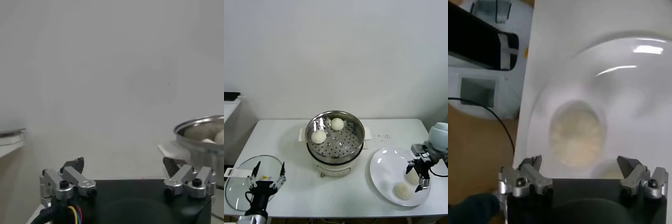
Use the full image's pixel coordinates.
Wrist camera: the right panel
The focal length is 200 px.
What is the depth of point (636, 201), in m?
0.142
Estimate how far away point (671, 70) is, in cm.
29.5
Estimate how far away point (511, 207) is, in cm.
13.5
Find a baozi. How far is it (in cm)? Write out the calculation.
Pixel: (577, 135)
Opposite edges: (561, 112), (592, 162)
Size in pixels = sqrt((592 - 561)^2 + (162 - 112)^2) = 59 px
Physical size: about 9.1 cm
Distance = focal length * physical size / size in pixels = 200 * 9.1 / 59 = 30.8 cm
